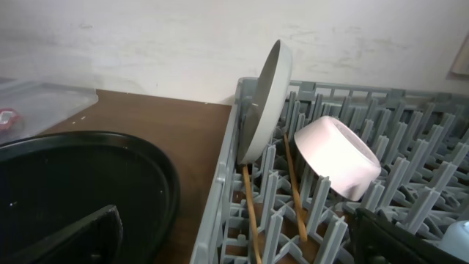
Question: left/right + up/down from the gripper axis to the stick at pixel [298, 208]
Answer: Right 84 mm, down 145 mm

